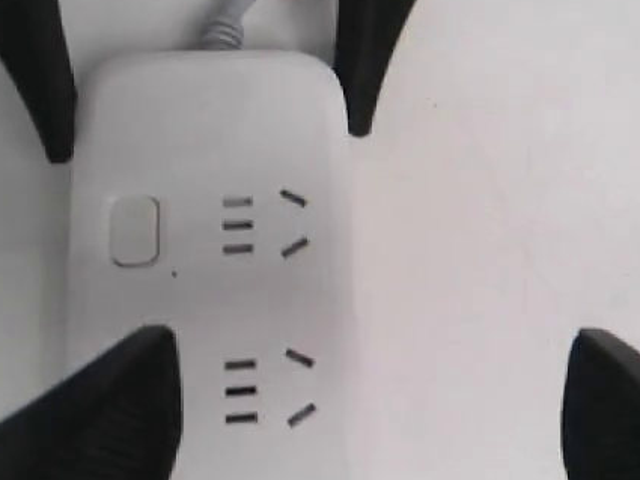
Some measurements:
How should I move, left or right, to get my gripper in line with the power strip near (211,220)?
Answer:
left
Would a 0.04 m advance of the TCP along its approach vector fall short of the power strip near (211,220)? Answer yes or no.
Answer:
yes
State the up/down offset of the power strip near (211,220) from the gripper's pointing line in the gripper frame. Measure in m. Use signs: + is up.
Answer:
0.006
